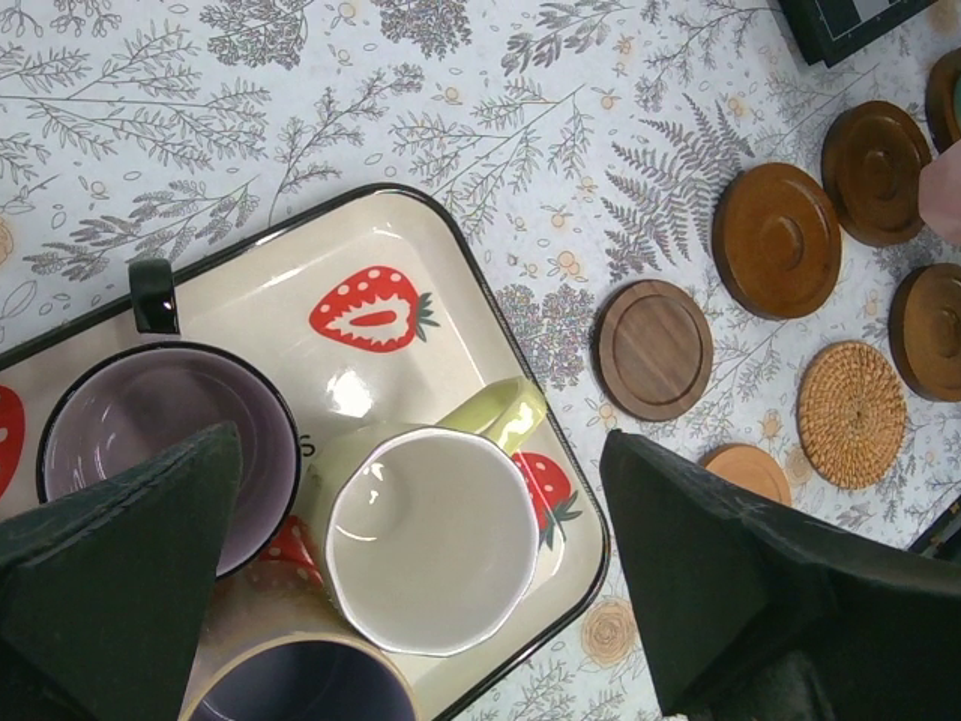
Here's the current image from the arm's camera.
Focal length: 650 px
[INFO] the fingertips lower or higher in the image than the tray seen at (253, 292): lower
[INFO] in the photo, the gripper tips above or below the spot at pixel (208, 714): above
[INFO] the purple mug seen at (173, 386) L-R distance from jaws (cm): 12 to the left
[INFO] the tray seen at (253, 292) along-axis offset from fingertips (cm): 16
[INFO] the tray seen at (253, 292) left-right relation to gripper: left
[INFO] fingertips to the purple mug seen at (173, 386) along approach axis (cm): 11
